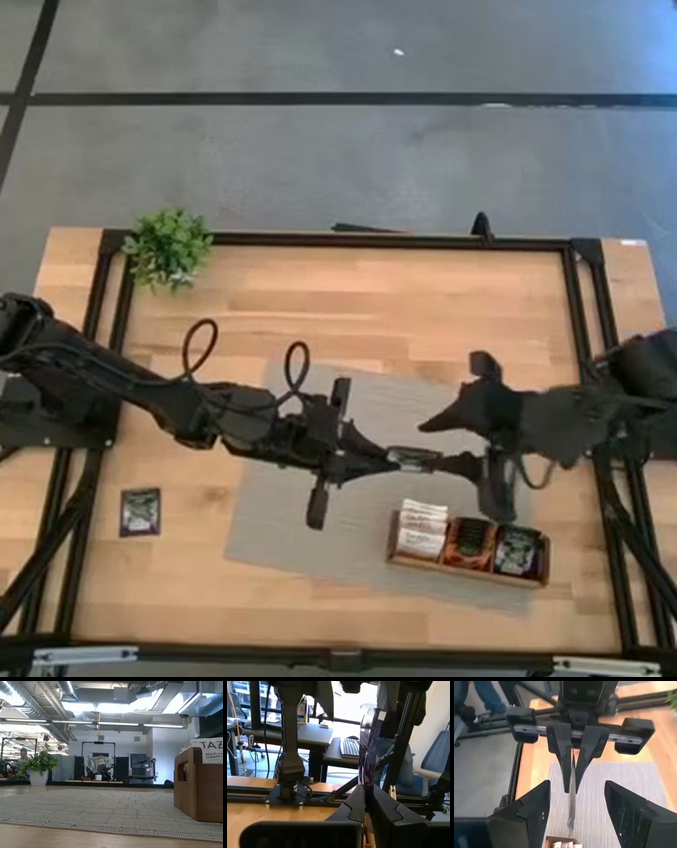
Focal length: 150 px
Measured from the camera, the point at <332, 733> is 114.2cm away.
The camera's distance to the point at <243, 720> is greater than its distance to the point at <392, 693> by 195.1cm.
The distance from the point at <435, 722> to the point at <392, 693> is 335.7cm.
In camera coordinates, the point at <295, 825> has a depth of 3.6cm.
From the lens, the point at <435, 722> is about 280.6cm away.
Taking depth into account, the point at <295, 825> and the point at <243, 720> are 246.2cm apart.
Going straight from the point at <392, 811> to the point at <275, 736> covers 93.7cm.
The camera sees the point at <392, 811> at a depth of 6.5cm.
